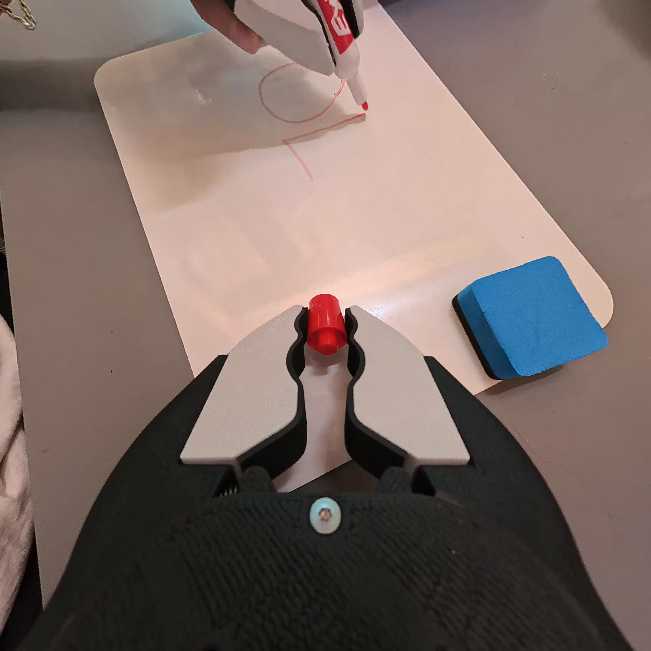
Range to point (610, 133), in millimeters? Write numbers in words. one hundred ninety-one millimetres
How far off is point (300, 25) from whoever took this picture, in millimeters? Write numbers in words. one hundred thirty-six millimetres
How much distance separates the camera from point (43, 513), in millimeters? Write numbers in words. one hundred twenty-seven millimetres
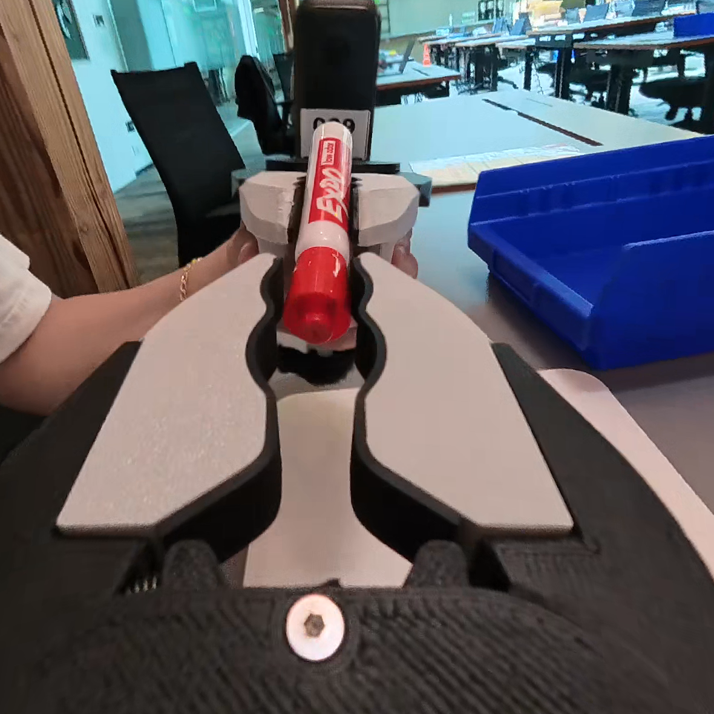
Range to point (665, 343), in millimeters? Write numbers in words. three hundred fifty-nine millimetres
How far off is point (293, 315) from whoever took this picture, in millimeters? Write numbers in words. one hundred thirty millimetres
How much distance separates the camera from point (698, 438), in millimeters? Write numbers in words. three hundred eleven millimetres
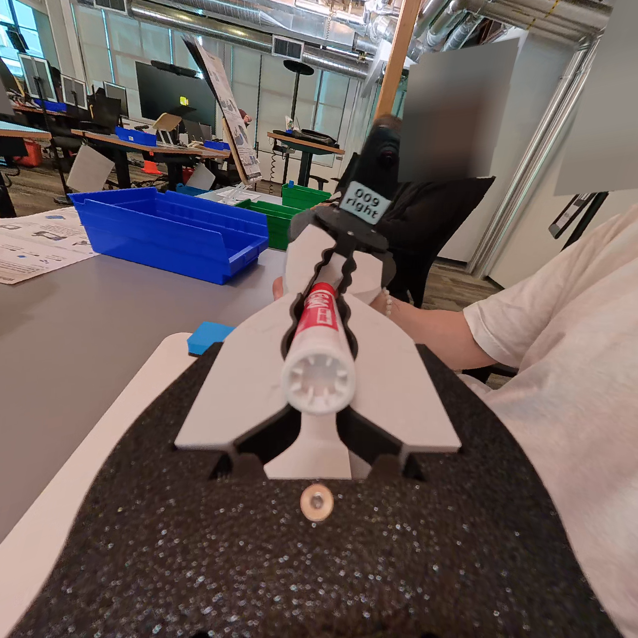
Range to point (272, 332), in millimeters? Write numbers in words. ninety-eight millimetres
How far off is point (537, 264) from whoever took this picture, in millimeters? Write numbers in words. two thousand nine hundred forty-seven millimetres
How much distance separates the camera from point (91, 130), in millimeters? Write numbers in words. two thousand eight hundred sixty-eight millimetres
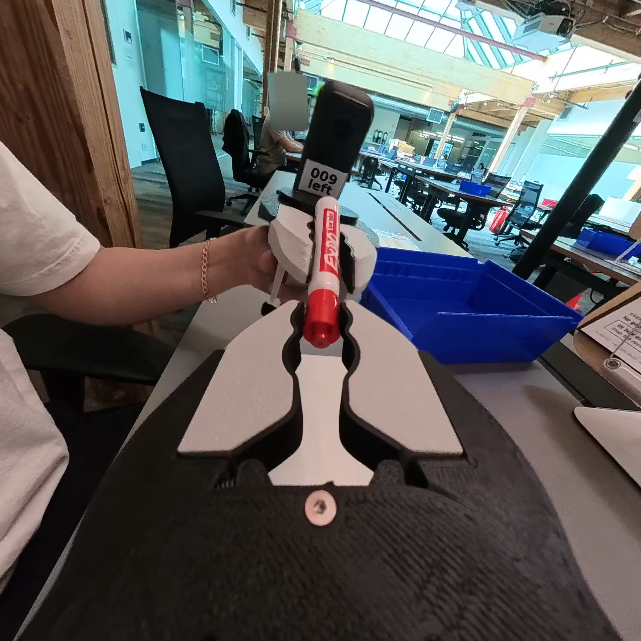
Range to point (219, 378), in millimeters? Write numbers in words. eighty-three millimetres
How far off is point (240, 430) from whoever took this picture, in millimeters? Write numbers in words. sixty-eight millimetres
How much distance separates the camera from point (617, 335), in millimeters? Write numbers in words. three hundred nineteen millimetres
